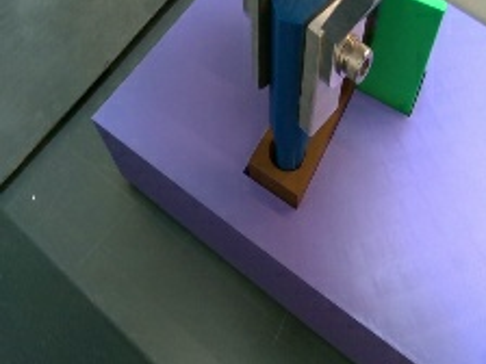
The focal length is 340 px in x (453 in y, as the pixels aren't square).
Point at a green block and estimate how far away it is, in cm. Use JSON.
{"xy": [408, 18], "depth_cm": 16.5}
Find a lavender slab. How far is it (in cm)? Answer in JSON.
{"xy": [398, 250], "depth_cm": 16.4}
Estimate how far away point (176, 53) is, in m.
0.230
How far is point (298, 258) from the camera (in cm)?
16.4
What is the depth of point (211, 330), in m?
0.202
